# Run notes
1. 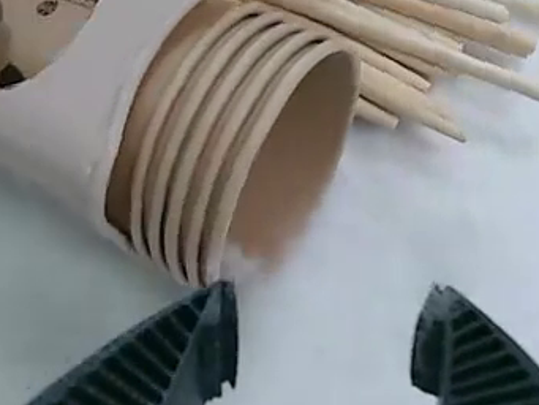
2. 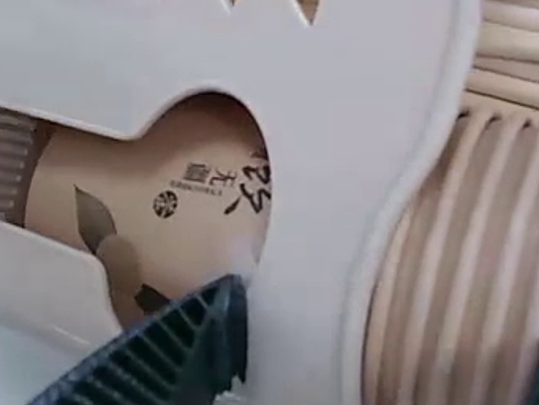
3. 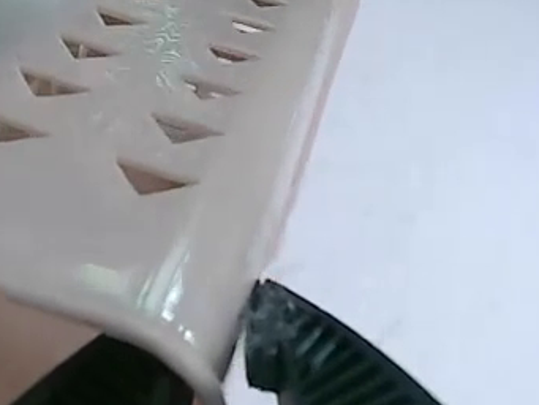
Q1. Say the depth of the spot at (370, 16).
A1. 366 mm.

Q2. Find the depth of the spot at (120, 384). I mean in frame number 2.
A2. 104 mm.

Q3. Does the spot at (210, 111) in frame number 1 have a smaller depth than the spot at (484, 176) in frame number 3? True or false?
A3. True.

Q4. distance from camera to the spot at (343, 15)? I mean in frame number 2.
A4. 128 mm.

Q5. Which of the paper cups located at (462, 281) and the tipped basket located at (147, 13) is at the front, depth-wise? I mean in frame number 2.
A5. The paper cups.

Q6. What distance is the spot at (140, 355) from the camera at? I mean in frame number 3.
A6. 110 mm.

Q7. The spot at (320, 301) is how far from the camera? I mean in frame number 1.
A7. 223 mm.

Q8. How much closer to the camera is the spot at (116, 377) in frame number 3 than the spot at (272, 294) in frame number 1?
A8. 120 mm.

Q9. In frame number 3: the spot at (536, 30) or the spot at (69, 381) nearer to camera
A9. The spot at (69, 381).

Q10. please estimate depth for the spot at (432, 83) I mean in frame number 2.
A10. 128 mm.

